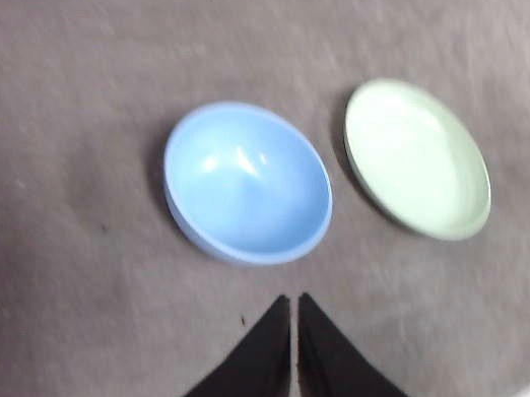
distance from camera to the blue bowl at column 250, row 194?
40.1cm
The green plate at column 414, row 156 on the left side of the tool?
no
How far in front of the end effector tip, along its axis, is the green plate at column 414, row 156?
41.7cm
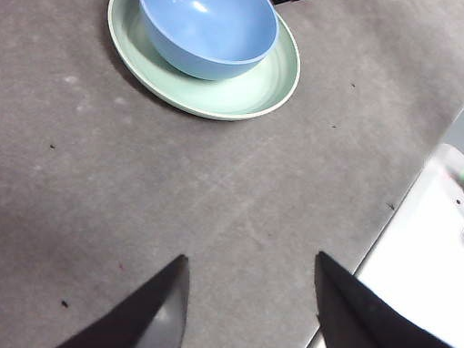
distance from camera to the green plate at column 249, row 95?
43.1cm
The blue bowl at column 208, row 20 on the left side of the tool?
yes
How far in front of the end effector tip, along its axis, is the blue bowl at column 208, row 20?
37.0cm
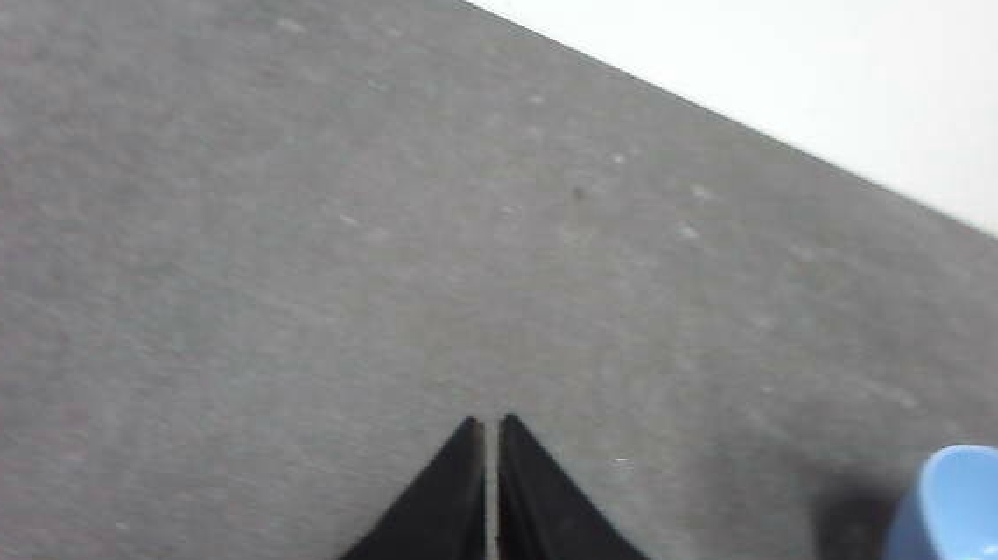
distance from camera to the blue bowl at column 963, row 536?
31.5cm
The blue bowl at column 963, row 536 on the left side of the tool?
no
